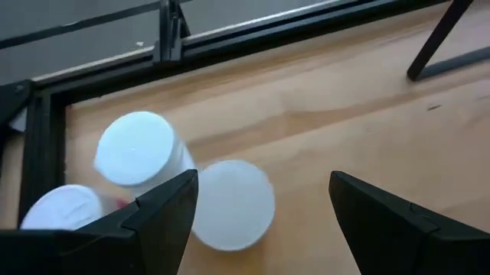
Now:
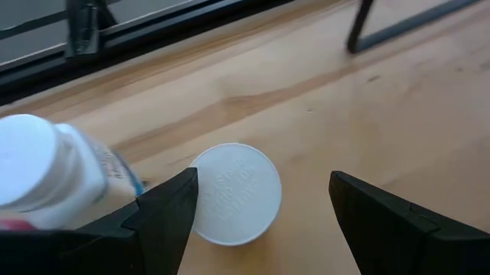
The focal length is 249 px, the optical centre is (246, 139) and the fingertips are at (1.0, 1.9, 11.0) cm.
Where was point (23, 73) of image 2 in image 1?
[116, 72]
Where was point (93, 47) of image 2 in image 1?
[177, 55]
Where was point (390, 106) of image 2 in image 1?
[449, 136]
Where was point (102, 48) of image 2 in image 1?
[183, 56]
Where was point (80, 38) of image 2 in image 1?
[167, 46]
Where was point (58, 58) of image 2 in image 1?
[147, 61]
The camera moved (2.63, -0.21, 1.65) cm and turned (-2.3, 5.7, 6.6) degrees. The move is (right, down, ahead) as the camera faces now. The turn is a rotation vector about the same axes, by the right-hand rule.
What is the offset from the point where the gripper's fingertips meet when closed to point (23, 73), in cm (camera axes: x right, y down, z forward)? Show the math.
Same point in image 1: (116, 72)
Lens distortion: small
Without the rotation = (116, 72) rotated by (2.3, -5.7, -6.6) degrees = (73, 75)
Shift in x = 73 - 23 = 50 px
Pixels from centre = 73 - 246 = -173 px
Depth = (focal length * move right - pixels from centre * move ahead) / shift = (249 * 2.63 - (-173) * 1.65) / 50 = (654.87 - (-285.45)) / 50 = 940.32 / 50 = 18.8 cm
Right of the camera ≈ -17.1 cm
Down from the camera ≈ -5.0 cm
Offset = (right, down, depth) - fingertips = (-17.1, -5.0, 18.8) - (1.0, 1.9, 11.0) = (-18.1, -6.9, 7.8) cm
Between the fingers? no
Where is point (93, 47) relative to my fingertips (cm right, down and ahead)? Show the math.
Same point in image 1: (177, 55)
Lens distortion: small
Without the rotation = (177, 55) rotated by (2.3, -5.7, -6.6) degrees = (138, 51)
Shift in x = 138 - 93 = 45 px
Pixels from centre = 138 - 246 = -108 px
Depth = (focal length * move right - pixels from centre * move ahead) / shift = (249 * 2.63 - (-108) * 1.65) / 45 = (654.87 - (-178.2)) / 45 = 833.07 / 45 = 18.5 cm
Right of the camera = (x - centre x) * depth / focal length = (93 - 246) * 18.5 / 249 = -11.4 cm
Down from the camera = (y - centre y) * depth / focal length = (47 - 139) * 18.5 / 249 = -6.8 cm
Offset = (right, down, depth) - fingertips = (-11.4, -6.8, 18.5) - (1.0, 1.9, 11.0) = (-12.4, -8.7, 7.5) cm
Between the fingers? no
